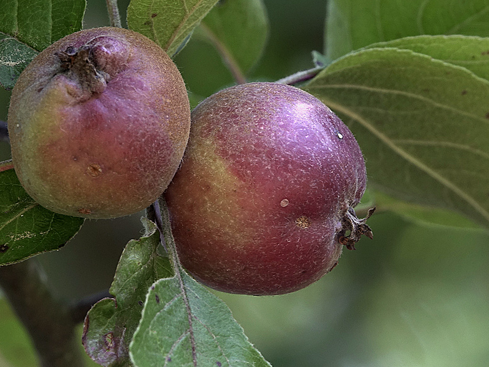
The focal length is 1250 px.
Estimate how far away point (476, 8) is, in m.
0.41
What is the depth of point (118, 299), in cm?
31.0
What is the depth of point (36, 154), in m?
0.29
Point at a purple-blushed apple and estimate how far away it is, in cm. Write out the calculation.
Location: (266, 190)
Edge pixels: (240, 293), (292, 86)
Apparent size = sqrt((292 - 240)^2 + (293 - 86)^2) = 213 px
Physical size ≈ 5.3 cm
Distance = focal length * physical size / apparent size = 1250 * 5.3 / 213 = 31.1 cm
